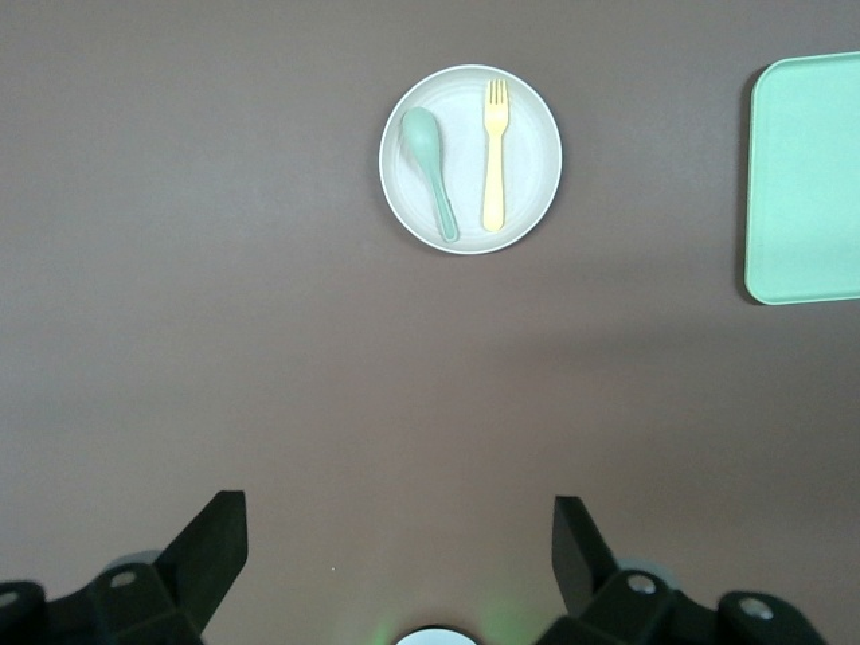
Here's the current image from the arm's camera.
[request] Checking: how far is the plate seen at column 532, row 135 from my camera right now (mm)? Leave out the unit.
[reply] 578
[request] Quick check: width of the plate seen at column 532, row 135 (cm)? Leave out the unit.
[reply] 20
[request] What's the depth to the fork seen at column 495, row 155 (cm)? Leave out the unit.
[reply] 58
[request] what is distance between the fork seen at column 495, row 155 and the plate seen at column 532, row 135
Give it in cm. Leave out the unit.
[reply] 5
